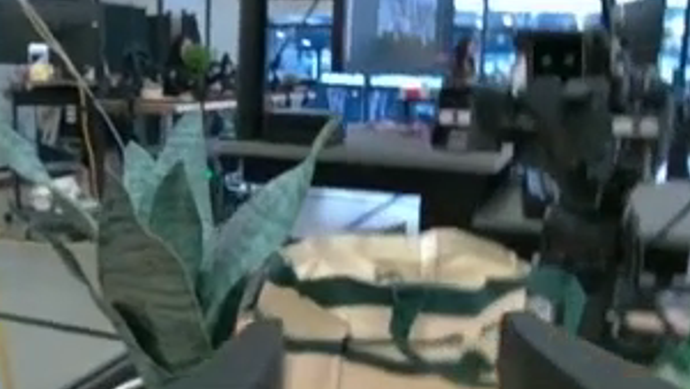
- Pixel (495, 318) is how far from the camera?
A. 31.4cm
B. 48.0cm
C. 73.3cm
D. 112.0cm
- B
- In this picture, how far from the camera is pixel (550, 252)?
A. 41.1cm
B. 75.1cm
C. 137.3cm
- B
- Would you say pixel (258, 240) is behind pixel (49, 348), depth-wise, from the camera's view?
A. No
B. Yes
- A
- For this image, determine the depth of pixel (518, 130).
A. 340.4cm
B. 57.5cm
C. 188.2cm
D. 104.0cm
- B
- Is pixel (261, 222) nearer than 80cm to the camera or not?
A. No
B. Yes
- B
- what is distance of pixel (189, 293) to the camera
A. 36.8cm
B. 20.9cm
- A
